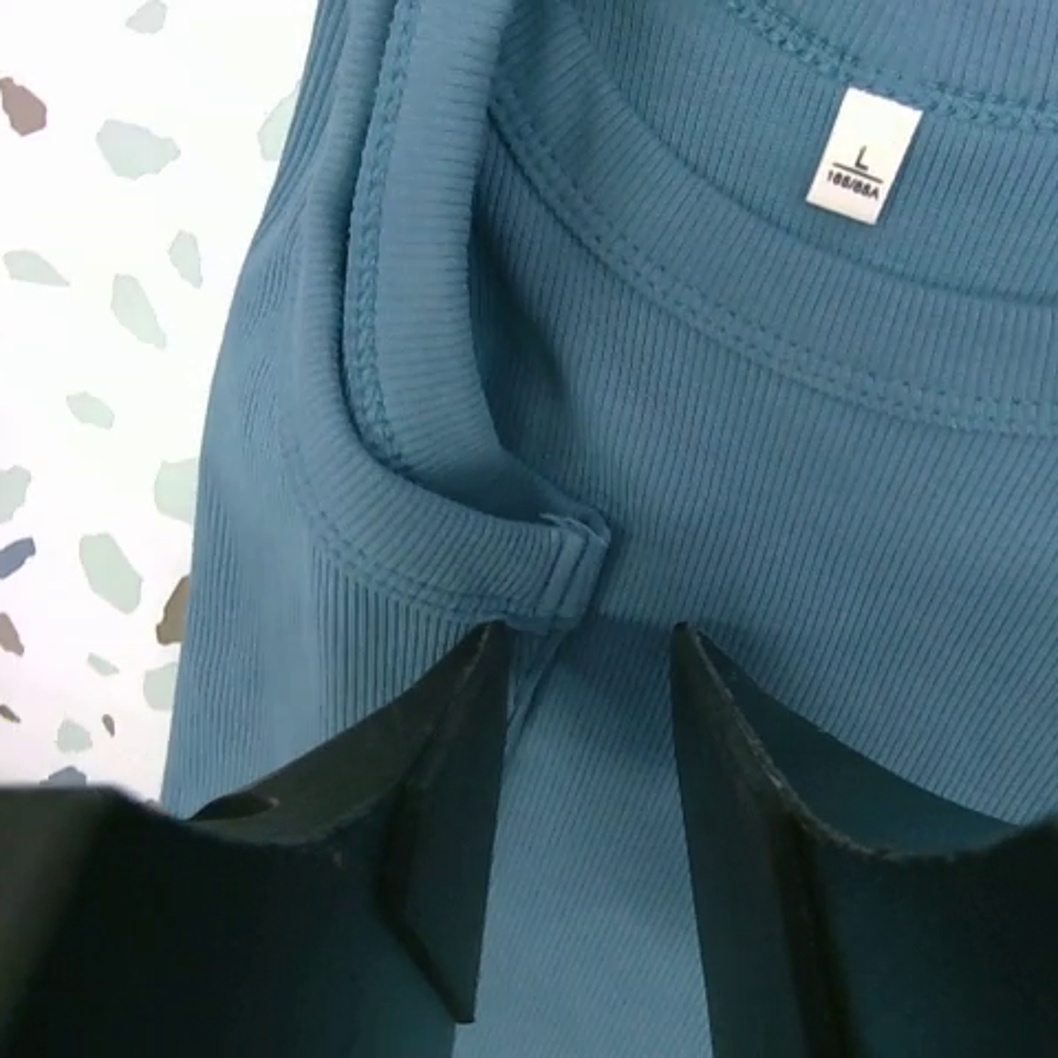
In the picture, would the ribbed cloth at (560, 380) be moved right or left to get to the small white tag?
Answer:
Right
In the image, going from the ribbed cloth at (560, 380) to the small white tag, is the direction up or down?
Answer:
Up
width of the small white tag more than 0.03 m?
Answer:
No
